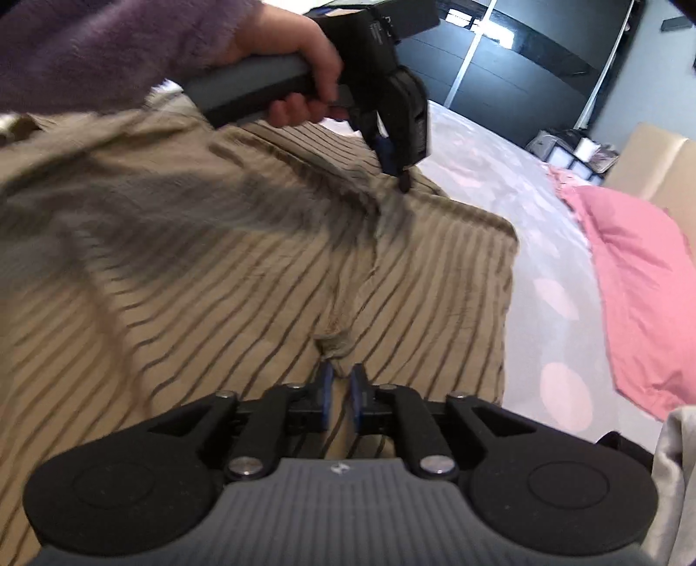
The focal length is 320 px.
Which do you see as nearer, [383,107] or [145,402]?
[145,402]

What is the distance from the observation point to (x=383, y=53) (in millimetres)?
169

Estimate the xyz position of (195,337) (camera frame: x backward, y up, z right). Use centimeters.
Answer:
(-13.3, -2.0, -6.5)

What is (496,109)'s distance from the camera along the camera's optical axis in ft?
5.748

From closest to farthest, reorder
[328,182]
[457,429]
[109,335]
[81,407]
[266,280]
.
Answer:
1. [457,429]
2. [81,407]
3. [109,335]
4. [266,280]
5. [328,182]

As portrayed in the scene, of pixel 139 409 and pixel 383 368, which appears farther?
pixel 383 368

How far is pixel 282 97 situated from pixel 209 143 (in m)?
0.130

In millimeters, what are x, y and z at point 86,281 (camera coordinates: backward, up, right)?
(-136, 5, -137)

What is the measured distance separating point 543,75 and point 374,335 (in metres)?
2.336

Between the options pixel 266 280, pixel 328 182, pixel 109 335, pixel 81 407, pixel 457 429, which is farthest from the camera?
pixel 328 182

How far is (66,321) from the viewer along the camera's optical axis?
11.4 cm

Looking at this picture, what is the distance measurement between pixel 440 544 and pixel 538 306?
1.015 ft

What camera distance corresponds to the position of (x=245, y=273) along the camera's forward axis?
0.169 m

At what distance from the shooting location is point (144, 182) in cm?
21.6

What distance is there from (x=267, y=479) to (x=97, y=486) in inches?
1.35

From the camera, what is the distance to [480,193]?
468 mm

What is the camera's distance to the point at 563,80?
56.53 inches

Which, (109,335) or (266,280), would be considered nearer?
(109,335)

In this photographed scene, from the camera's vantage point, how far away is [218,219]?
0.191 meters

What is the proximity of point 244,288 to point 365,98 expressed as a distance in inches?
6.17

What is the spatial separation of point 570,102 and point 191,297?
95.19 inches

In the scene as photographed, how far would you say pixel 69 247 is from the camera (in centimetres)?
14.9

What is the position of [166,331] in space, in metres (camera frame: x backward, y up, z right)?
(-0.129, -0.018, -0.078)
